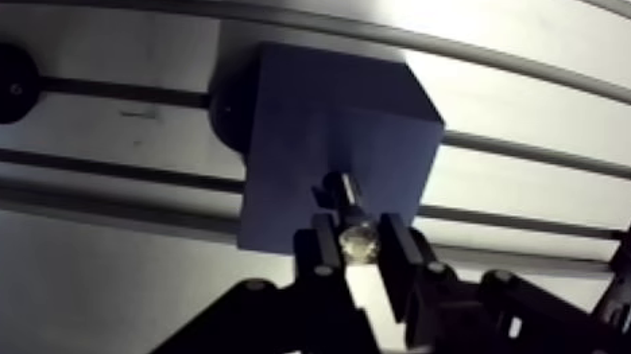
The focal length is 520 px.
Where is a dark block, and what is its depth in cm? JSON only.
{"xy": [345, 116], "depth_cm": 19.1}
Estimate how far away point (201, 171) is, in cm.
29.0
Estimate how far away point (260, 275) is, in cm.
31.7
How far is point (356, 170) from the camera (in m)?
0.204
